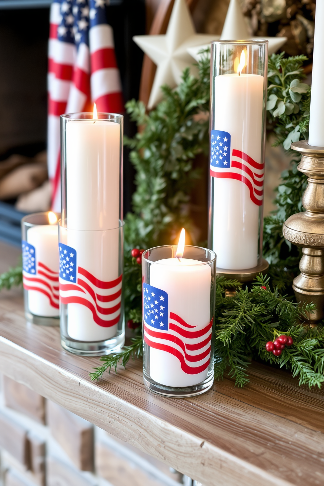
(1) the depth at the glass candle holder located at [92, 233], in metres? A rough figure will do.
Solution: 0.85 metres
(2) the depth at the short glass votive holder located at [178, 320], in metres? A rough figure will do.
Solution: 0.77 metres
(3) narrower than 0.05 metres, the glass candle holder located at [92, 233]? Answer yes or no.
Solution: No
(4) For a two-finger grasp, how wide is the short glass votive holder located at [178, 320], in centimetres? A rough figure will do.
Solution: 7 centimetres
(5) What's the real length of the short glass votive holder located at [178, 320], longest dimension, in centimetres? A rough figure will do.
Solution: 15 centimetres
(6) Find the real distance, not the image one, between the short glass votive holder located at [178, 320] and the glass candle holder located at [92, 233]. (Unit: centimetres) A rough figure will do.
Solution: 15 centimetres
